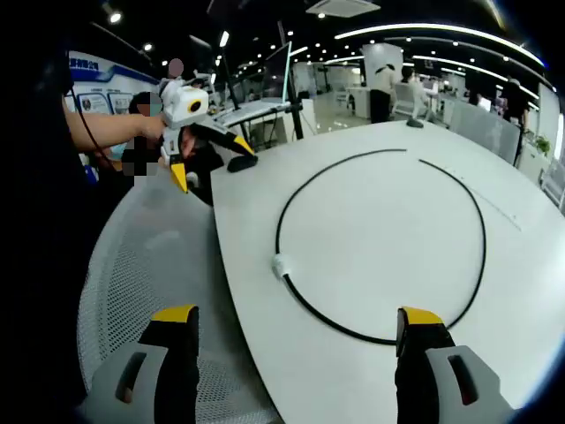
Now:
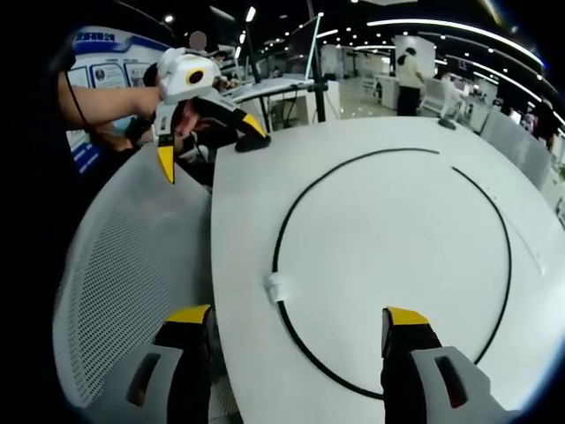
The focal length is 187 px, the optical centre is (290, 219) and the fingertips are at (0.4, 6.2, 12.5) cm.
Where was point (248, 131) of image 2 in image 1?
[240, 151]
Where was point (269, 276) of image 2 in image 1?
[274, 257]
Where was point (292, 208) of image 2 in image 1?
[284, 210]
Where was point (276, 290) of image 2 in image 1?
[281, 266]
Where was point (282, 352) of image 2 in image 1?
[293, 315]
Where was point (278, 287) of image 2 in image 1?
[283, 264]
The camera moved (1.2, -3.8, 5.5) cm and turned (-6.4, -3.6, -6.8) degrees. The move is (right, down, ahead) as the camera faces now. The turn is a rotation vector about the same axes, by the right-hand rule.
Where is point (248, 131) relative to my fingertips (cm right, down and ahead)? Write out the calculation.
Match in image 1: (240, 151)
Lens distortion: too large to triangulate
Depth ~ 26.4 cm
Right of the camera ~ -6.6 cm
Down from the camera ~ -13.9 cm
Offset = (right, down, depth) - fingertips = (-6.6, -13.9, 26.4) - (0.4, 6.2, 12.5) = (-7.0, -20.1, 13.9) cm
Between the fingers? no
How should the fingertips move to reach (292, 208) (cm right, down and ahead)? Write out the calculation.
Match in image 1: (284, 210)
Lens distortion: small
Without the rotation = (284, 210) rotated by (6.4, 3.6, 6.8) degrees = (298, 189)
Parallax in y = 189 - 208 = -19 px
Pixels from centre = 189 - 219 = -30 px
Depth = (focal length * move down - pixels from centre * move ahead) / parallax = (187 * (-3.8) - (-30) * 5.5) / (-19) = (-710.6 - (-165)) / (-19) = -545.6 / (-19) = 28.7 cm
Right of the camera = (x - centre x) * depth / focal length = (292 - 290) * 28.7 / 187 = 0.3 cm
Down from the camera = (y - centre y) * depth / focal length = (208 - 219) * 28.7 / 187 = -1.7 cm
Offset = (right, down, depth) - fingertips = (0.3, -1.7, 28.7) - (0.4, 6.2, 12.5) = (-0.1, -7.9, 16.2) cm
Between the fingers? no
